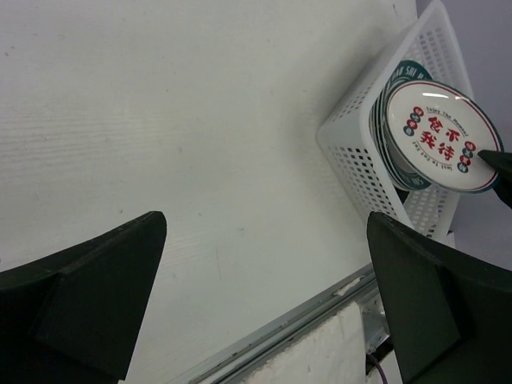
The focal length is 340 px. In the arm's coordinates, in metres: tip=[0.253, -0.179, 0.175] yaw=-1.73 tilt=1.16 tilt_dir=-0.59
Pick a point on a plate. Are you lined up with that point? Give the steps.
Plate: pixel (438, 128)
Going straight down, the gripper lands at: (121, 217)
Gap right in the image: about 0.418 m
Gap up in the image: about 0.131 m
Image right, in the arm's axes = (cos(yaw), sin(yaw)) = (cos(-1.73), sin(-1.73)) = (-0.159, -0.987)
Image up, in the arm's axes = (-sin(yaw), cos(yaw)) = (0.987, -0.159)
Move = gap right * image right + gap up * image up = 0.418 * (-0.159, -0.987) + 0.131 * (0.987, -0.159) = (0.063, -0.433) m
Target = tip + move = (0.253, -0.179) + (0.063, -0.433) = (0.316, -0.612) m
Distance to move = sqrt(0.063^2 + (-0.433)^2) = 0.438 m
Lined up (within 0.02 m)? 0.438 >= 0.02, so no
